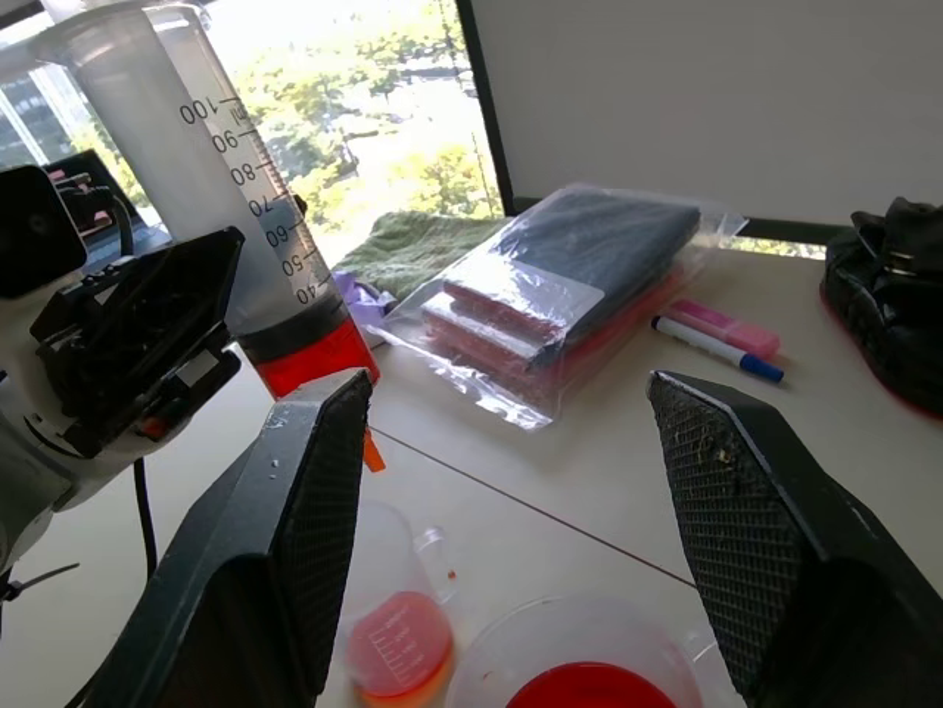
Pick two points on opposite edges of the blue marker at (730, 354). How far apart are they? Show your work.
Actual size ≈ 12.1 cm
Endpoints: (653, 319), (783, 378)
Size in the image = √((783 - 653)² + (378 - 319)²) = 143 px
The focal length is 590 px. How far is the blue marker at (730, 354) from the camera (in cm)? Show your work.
Depth = focal length · actual size / size in the image = 590 · 12.1 / 143 = 49.9 cm
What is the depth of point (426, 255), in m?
0.768
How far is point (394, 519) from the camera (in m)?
0.311
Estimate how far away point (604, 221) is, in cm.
58.2
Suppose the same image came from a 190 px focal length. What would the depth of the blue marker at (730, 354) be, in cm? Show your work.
Depth = focal length · actual size / size in the image = 190 · 12.1 / 143 = 16.1 cm
